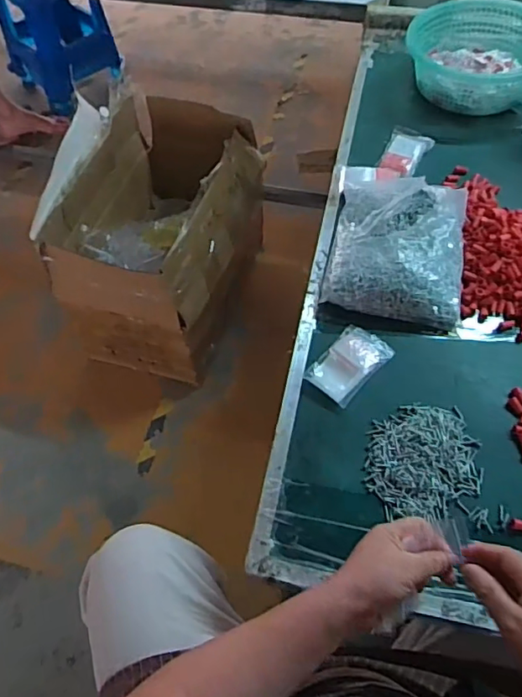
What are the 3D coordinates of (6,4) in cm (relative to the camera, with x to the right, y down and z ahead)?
(-101.6, -137.0, 216.9)

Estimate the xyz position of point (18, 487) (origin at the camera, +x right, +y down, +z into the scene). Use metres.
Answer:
(-0.641, 0.368, 1.439)

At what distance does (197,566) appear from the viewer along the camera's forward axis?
0.744m

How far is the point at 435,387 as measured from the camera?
2.450 feet

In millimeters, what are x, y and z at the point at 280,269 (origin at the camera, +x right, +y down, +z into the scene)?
(67, -270, 1851)

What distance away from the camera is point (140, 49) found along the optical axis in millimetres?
2515

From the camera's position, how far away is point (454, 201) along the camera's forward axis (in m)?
0.860

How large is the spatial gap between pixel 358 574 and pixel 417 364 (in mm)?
356

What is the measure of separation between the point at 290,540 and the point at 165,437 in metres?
0.934

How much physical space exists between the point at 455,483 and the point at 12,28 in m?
2.464

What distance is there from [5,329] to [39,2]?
4.281 ft

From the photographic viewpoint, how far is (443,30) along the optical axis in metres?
1.120

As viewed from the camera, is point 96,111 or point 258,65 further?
point 258,65

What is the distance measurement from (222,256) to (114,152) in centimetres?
47.5

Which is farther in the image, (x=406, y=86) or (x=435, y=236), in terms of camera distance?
(x=406, y=86)

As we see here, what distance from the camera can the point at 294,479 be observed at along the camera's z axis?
0.678 m

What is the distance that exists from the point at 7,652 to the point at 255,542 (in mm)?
996

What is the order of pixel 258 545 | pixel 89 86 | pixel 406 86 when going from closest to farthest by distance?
1. pixel 258 545
2. pixel 406 86
3. pixel 89 86

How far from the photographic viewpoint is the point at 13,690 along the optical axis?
1.247 meters

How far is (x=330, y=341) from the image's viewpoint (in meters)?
0.783

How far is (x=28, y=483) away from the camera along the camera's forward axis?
145.0 cm

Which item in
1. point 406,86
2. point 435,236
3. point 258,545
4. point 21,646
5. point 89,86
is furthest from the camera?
point 89,86

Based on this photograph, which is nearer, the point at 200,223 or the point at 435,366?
the point at 435,366
